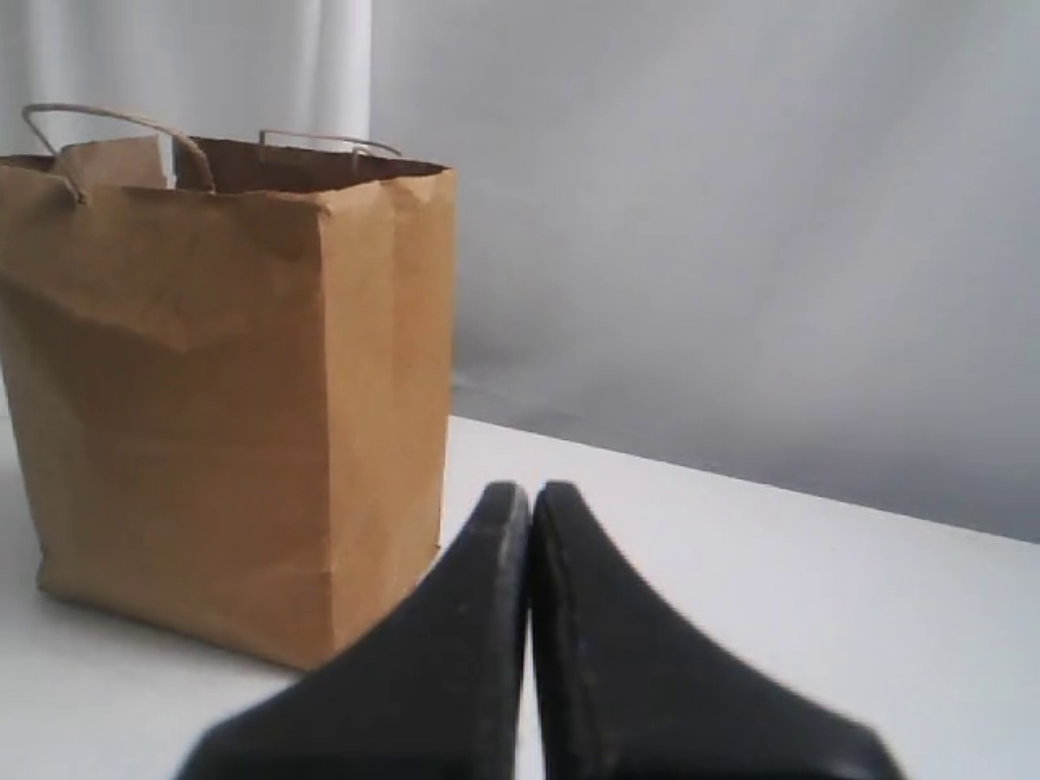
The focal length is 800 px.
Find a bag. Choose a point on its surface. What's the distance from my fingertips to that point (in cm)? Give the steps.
Where the fingertips would meet: pixel (528, 583), depth ≈ 12.0 cm
Bag: pixel (229, 359), depth ≈ 39.9 cm
Forward = object depth - fingertip depth = 39.9 - 12.0 = 27.9 cm
Right of the fingertips ≈ -14.5 cm
Down from the fingertips ≈ -3.3 cm
Straight-line distance = sqrt(forward^2 + right^2 + down^2) = sqrt(27.9^2 + (-14.5)^2 + (-3.3)^2) = 31.6 cm
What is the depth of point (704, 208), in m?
0.782
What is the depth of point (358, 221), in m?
0.398
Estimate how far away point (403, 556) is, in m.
0.533
